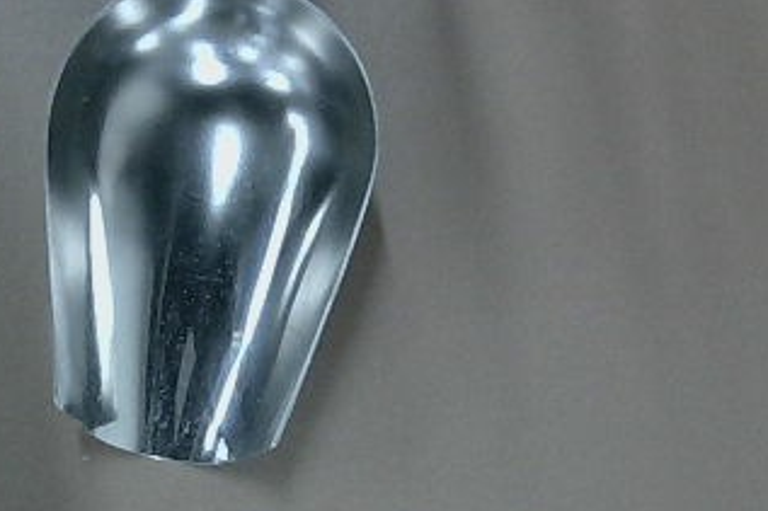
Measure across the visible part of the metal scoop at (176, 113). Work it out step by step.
Real size ≈ 9.3 cm
Edges: (52, 113), (374, 113)
Size in the image = 374 - 52 = 322 px
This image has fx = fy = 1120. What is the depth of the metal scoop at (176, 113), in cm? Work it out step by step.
Depth = focal length * real size / size in the image = 1120 * 9.3 / 322 = 32.3 cm
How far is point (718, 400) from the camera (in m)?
0.356
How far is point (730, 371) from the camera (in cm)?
35.6
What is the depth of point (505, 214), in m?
0.360
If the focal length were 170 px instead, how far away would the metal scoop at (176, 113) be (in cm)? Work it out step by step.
Depth = focal length * real size / size in the image = 170 * 9.3 / 322 = 4.9 cm
